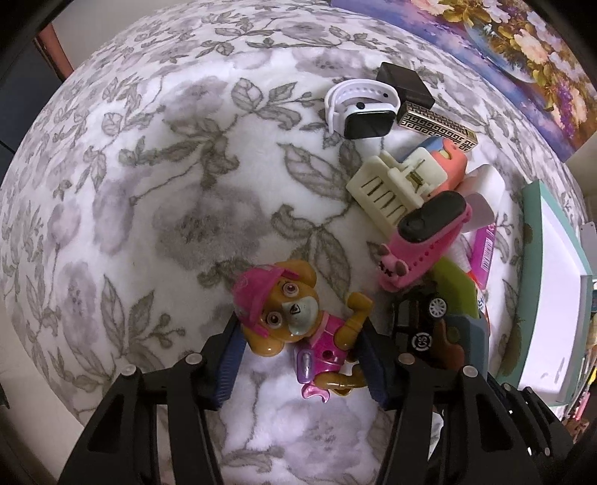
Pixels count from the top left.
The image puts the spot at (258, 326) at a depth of 3.5 in.
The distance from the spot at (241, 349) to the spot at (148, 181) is 5.0 in.
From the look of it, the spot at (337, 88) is 5.1 in from the camera.
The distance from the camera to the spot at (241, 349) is 3.9 in.
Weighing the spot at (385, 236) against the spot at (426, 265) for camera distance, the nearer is the spot at (426, 265).
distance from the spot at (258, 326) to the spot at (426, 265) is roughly 3.3 in
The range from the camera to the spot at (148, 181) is 5.1 in.
